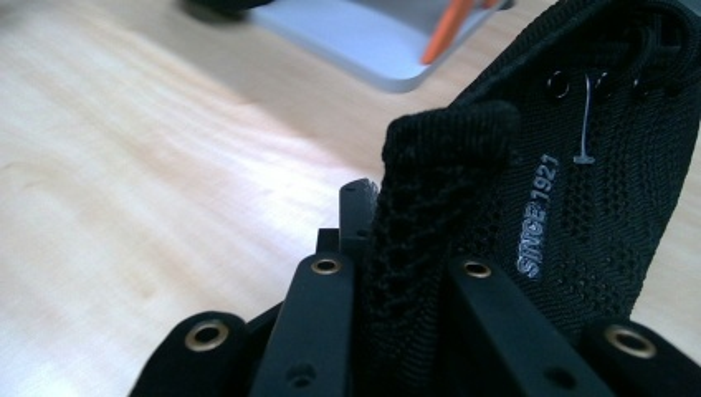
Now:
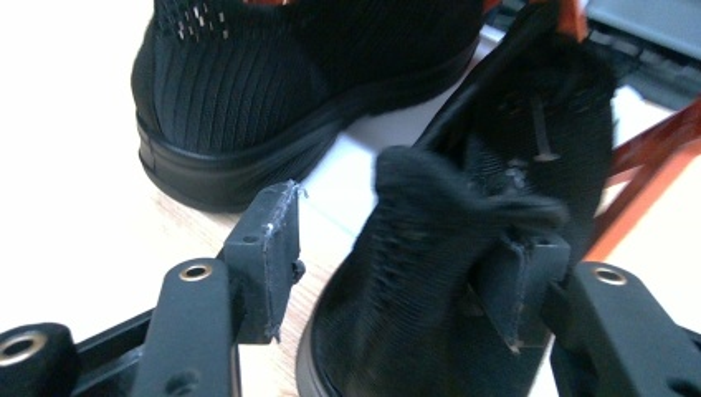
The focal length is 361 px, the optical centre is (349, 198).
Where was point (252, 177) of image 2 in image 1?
out of view
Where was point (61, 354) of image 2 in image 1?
on the gripper
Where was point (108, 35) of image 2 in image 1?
out of view
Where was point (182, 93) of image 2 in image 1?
out of view
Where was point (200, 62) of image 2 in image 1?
out of view
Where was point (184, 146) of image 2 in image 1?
out of view
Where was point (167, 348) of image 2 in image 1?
on the gripper
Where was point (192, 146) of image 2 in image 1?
out of view
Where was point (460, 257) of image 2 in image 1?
on the gripper
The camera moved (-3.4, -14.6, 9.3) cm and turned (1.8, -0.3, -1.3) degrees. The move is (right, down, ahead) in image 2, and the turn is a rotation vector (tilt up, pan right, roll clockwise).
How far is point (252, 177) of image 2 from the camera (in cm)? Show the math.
Same point in image 1: out of view, so can't triangulate
Depth ≈ 17.6 cm
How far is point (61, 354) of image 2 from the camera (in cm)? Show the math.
Same point in image 1: it moves with the camera, so can't triangulate
Depth ≈ 5.5 cm
